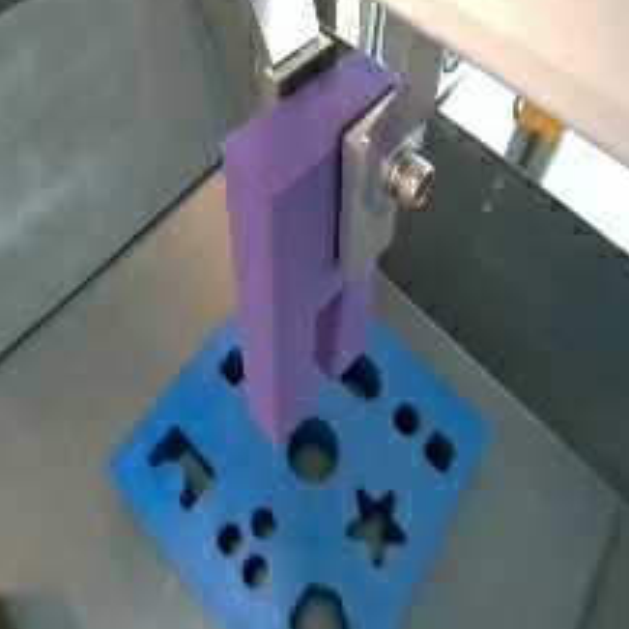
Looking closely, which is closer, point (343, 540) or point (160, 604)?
point (343, 540)

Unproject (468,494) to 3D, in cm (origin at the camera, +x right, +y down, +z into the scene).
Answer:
(14.0, 12.3, 41.4)

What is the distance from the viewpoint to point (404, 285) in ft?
1.622

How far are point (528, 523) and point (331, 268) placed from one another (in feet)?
1.151

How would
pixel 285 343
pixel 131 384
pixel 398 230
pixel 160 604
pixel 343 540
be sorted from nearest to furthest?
pixel 285 343 < pixel 343 540 < pixel 160 604 < pixel 131 384 < pixel 398 230

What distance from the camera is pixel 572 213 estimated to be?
0.361m

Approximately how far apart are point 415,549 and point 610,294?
0.215 metres

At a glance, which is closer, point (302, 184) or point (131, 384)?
point (302, 184)

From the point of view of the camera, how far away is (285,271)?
13.2 centimetres

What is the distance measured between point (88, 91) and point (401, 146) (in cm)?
47.4

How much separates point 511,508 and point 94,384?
40.4 cm

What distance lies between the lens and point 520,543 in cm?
39.9

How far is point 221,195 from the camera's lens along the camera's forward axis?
54.3 centimetres

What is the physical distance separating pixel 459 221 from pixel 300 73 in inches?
12.85

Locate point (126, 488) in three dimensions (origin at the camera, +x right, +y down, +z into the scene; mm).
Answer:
(-148, 103, 355)

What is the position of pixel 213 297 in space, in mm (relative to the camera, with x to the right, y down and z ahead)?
(-109, -14, 486)

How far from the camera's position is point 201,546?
340 mm

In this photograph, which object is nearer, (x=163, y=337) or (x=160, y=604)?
(x=160, y=604)

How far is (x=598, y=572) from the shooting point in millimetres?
390

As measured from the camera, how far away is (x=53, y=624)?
0.359m

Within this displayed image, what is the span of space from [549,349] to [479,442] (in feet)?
0.322

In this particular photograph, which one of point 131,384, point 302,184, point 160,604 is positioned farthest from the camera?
point 131,384

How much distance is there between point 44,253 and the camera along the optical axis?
18.13 inches
